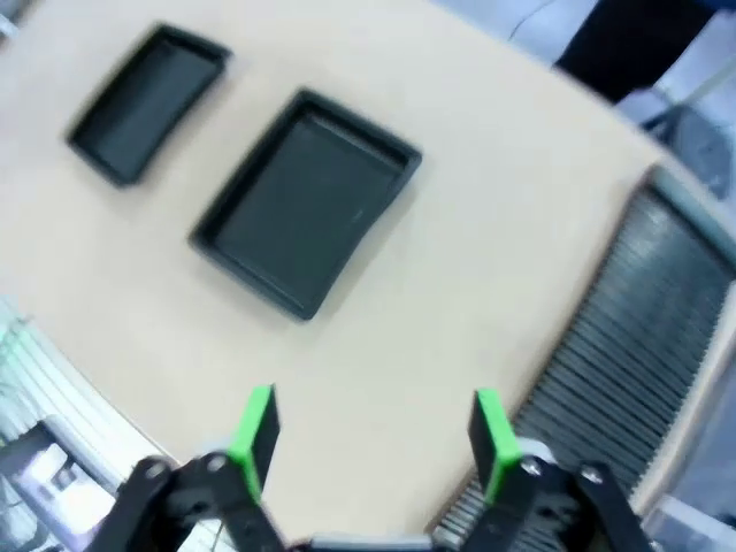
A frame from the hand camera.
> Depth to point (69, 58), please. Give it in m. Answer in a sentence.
Point (69, 58) is at a depth of 0.410 m.
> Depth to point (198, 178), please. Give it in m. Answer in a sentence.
Point (198, 178) is at a depth of 0.389 m.
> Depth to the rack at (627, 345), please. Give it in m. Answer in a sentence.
The rack at (627, 345) is at a depth of 0.347 m.
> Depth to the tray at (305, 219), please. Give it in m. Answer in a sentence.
The tray at (305, 219) is at a depth of 0.381 m.
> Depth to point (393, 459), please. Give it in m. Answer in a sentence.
Point (393, 459) is at a depth of 0.363 m.
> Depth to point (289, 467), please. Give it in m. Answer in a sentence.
Point (289, 467) is at a depth of 0.363 m.
